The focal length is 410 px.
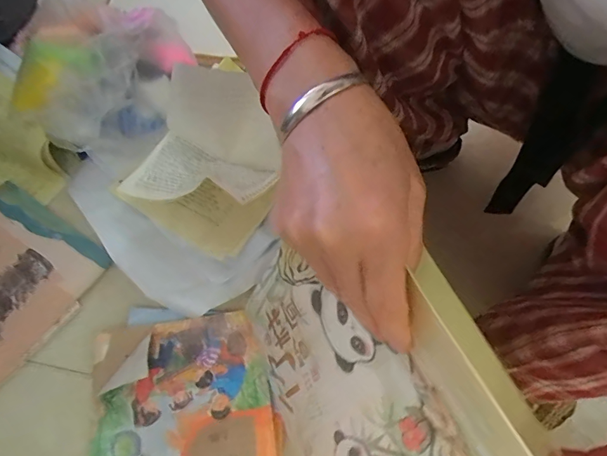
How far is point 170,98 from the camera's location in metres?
0.487

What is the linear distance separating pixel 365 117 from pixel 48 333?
1.463ft

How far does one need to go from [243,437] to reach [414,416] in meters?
0.231

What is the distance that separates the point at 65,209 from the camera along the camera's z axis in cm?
52.0

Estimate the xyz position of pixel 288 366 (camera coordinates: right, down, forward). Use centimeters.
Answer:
(-1.4, 12.7, 37.5)

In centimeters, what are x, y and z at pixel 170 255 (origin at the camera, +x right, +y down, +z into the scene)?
(-15.6, 3.2, 48.0)

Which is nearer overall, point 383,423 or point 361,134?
point 361,134

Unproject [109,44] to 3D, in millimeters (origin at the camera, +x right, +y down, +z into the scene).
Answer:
(-224, -212, 472)

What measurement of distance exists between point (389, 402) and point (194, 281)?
282 mm

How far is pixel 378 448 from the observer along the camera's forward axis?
10.92 inches

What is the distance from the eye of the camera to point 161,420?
0.420 m

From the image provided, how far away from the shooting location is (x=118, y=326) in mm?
462

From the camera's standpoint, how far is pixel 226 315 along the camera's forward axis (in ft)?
1.526

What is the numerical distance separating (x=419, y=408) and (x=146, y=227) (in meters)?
0.381

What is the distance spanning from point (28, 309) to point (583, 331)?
533 mm

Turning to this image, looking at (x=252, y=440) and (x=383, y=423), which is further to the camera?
(x=252, y=440)

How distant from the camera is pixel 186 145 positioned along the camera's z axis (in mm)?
562

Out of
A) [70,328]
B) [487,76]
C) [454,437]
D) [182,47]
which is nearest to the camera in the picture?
[454,437]

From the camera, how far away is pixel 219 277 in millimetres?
483

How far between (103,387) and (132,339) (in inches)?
2.12

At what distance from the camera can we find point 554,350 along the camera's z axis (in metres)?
0.262

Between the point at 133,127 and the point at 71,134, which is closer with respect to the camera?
the point at 71,134

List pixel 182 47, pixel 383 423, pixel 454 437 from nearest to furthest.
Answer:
pixel 454 437 → pixel 383 423 → pixel 182 47
